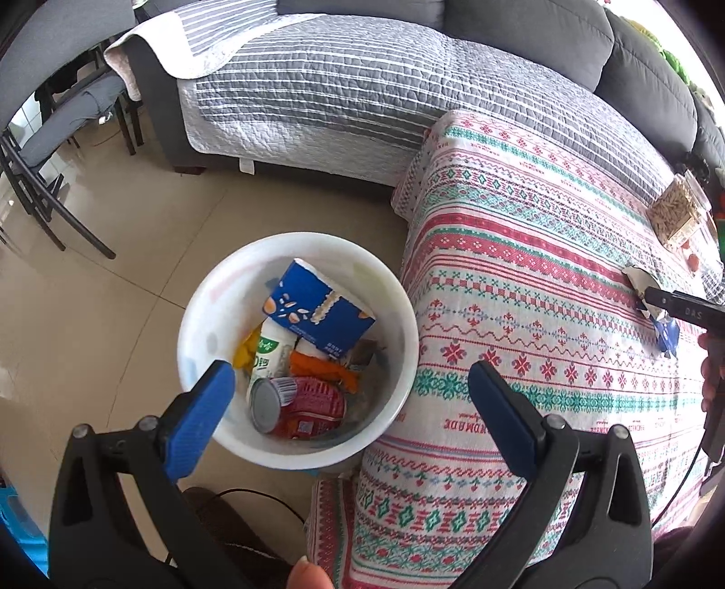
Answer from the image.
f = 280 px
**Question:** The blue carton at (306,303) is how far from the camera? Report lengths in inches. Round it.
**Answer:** The blue carton at (306,303) sits about 9 inches away.

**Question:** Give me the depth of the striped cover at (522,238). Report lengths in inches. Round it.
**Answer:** Maybe 9 inches.

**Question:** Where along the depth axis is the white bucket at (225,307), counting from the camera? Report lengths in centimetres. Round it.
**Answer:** The camera is 24 centimetres from the white bucket at (225,307).

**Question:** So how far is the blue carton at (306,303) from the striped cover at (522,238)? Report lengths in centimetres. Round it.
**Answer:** About 21 centimetres.

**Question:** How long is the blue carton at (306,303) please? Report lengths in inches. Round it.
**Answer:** It's about 3 inches long.

